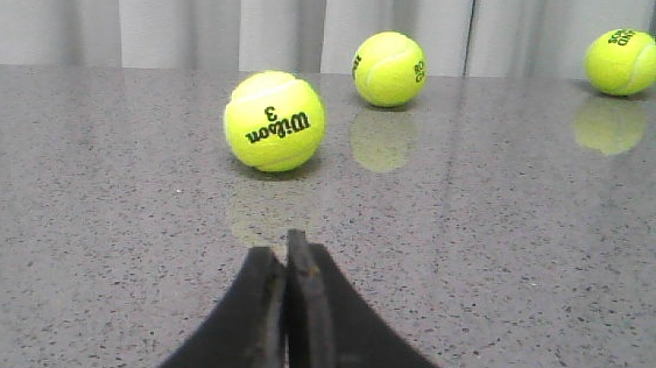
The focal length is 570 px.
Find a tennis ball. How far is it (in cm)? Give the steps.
Location: (274, 122)
Edge pixels: (223, 121), (325, 121)
Span in pixels = 325 − 223 = 102 px
Real span ≈ 7.0 cm
Depth = focal length × real span / span in pixels = 570 × 7.0 / 102 = 39.1 cm
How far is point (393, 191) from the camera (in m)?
0.380
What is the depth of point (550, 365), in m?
0.230
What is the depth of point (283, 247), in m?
0.314
